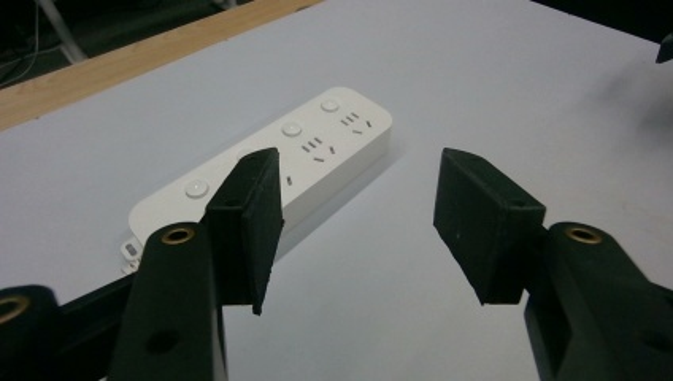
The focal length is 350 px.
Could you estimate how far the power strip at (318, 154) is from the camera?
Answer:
Maybe 10.0 in.
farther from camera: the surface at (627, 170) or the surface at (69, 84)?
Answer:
My answer is the surface at (69, 84).
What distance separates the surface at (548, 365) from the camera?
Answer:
I'd say 2.6 in.
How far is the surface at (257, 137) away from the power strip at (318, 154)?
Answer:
Estimated: 1.9 in.
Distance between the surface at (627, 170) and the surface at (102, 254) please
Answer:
The distance is about 16.8 in.
